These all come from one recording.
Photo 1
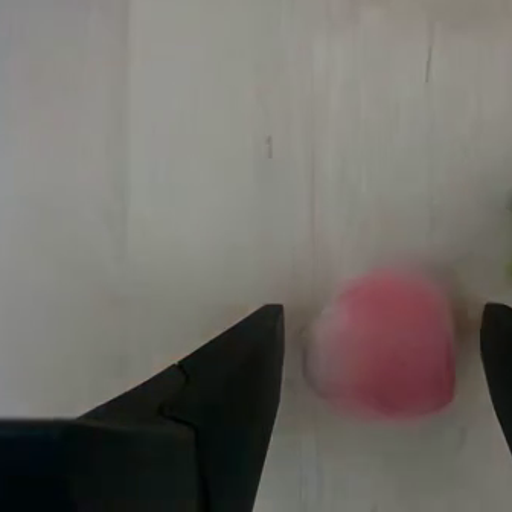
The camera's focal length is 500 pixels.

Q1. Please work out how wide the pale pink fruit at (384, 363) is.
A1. 3.0 centimetres

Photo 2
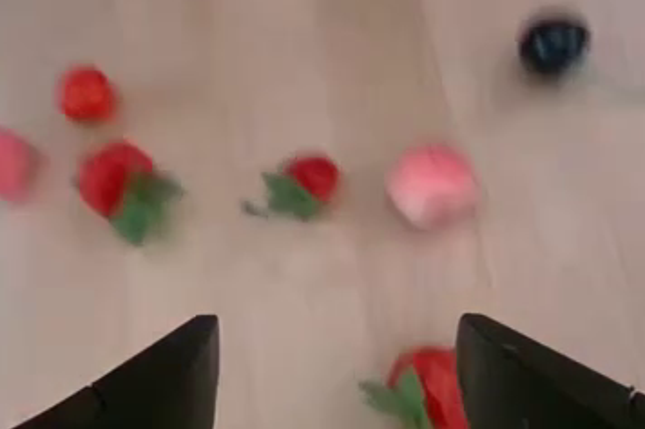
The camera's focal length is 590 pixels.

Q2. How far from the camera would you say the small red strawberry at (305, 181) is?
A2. 21.9 centimetres

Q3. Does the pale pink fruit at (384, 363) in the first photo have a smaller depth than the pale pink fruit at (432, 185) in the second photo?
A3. Yes

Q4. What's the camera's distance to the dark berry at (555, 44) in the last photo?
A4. 21.8 centimetres

